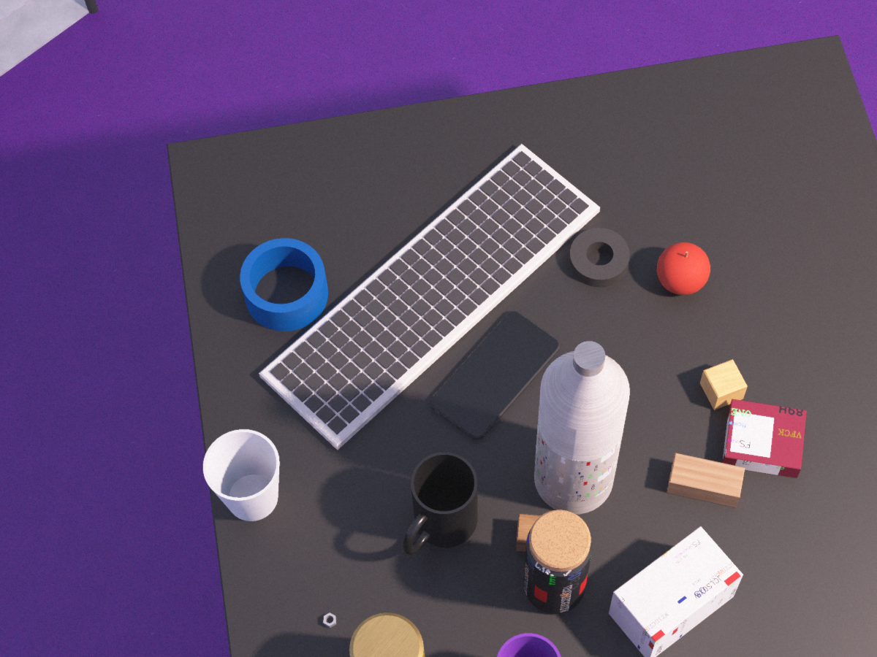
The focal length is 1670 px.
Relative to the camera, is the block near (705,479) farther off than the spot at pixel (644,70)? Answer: no
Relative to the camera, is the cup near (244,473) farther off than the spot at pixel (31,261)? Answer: no
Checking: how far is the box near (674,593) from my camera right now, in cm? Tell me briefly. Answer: Close to 171 centimeters.
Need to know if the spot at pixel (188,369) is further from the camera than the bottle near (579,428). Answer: yes
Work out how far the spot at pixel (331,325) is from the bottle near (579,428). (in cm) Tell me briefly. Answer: It's about 41 centimeters.
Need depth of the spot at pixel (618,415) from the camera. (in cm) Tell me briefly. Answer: Its depth is about 163 centimeters.
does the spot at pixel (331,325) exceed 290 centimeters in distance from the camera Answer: no
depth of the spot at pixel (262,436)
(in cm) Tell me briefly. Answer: 178 centimeters, roughly.
